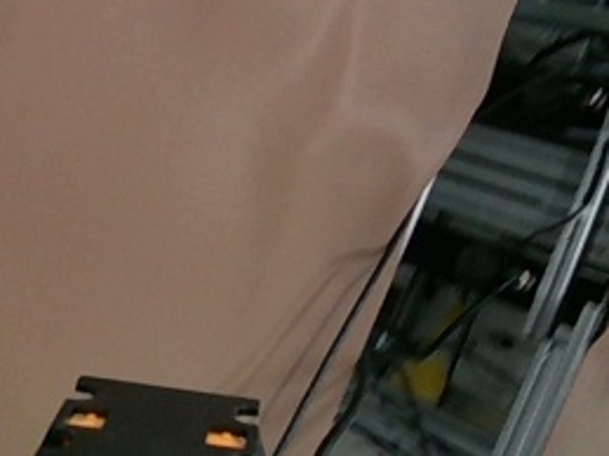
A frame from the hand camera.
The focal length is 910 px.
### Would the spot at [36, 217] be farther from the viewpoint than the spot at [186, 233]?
No

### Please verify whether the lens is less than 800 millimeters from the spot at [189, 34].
Yes

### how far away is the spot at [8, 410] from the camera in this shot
504 millimeters

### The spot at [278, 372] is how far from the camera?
716 millimeters

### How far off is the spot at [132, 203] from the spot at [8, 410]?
138 millimeters

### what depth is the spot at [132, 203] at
531 millimeters

